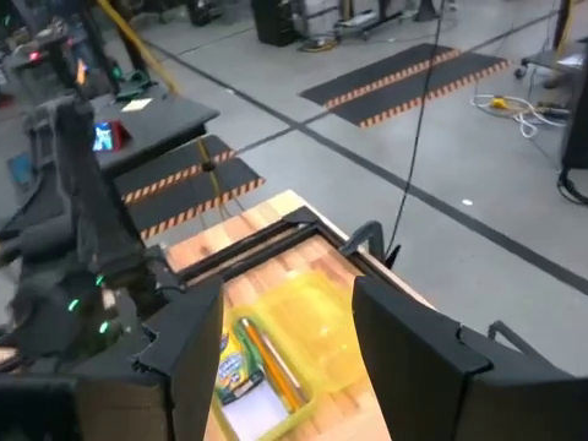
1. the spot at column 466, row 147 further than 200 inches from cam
No
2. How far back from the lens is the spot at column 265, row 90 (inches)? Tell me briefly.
The estimated depth of the spot at column 265, row 90 from the camera is 155.6 inches.
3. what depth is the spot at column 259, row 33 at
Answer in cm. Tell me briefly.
The camera sees the spot at column 259, row 33 at a depth of 530.1 centimetres.
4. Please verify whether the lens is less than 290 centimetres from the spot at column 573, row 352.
Yes
